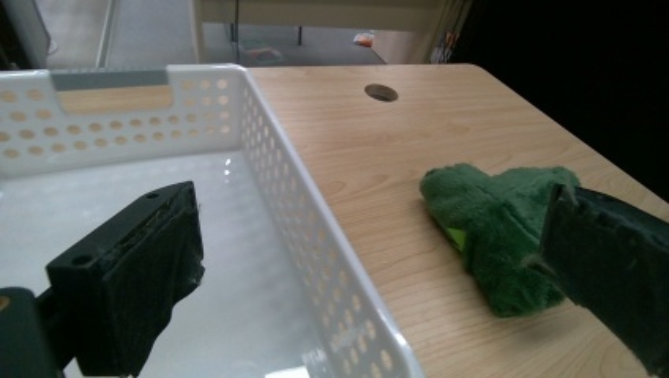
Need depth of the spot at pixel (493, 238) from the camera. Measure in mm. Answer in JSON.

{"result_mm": 249}

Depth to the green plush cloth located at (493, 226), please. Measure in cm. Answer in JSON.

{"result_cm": 25}

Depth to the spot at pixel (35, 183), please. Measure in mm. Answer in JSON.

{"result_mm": 273}

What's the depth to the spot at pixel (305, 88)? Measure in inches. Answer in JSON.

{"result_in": 18}

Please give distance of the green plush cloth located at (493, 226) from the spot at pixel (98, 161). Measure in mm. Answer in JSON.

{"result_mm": 329}

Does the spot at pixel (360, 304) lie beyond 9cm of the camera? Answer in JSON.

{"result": true}

